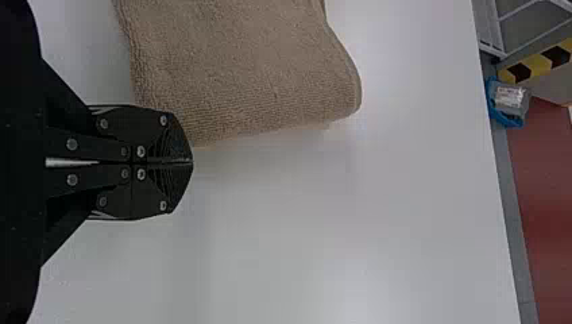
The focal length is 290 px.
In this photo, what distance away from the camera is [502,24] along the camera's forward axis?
194.0cm

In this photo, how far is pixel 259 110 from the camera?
0.773 ft

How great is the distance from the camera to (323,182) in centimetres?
28.0

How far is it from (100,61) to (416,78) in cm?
33.7

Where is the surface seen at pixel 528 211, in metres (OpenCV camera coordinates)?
(1.477, 0.314, 1.802)

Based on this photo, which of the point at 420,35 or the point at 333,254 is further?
the point at 420,35

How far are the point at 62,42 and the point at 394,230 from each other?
0.33 meters

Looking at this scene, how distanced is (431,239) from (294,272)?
0.17 m

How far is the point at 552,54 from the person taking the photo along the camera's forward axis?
1.70 meters

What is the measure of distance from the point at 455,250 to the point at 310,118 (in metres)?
0.23

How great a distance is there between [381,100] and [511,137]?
6.826ft

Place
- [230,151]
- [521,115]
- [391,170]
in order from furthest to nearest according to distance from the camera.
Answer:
[521,115] > [391,170] > [230,151]

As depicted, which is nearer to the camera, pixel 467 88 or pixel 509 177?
pixel 467 88

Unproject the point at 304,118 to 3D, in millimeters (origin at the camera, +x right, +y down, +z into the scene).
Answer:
(12, -37, 257)

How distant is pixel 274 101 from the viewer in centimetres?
24.1

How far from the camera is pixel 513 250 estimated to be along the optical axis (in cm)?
167.4

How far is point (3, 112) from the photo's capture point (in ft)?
0.30

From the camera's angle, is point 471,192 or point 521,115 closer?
point 471,192

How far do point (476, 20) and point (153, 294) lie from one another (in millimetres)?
2300

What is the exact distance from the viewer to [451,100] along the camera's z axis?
38.6 centimetres

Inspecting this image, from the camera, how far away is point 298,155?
0.28 meters

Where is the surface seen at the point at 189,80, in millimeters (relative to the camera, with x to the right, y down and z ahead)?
(-76, -61, 220)

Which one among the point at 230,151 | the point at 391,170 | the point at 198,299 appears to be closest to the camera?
the point at 198,299
